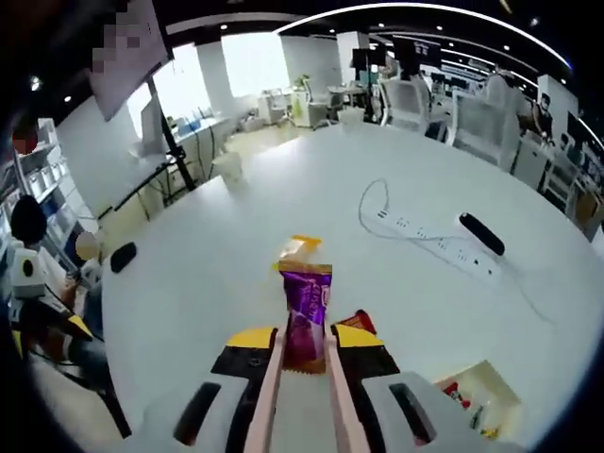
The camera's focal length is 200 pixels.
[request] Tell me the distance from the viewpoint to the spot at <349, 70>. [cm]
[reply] 422.3cm
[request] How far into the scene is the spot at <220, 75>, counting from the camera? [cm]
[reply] 298.3cm
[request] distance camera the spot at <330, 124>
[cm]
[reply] 331.9cm
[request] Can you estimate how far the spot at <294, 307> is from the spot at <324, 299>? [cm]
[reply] 2.1cm
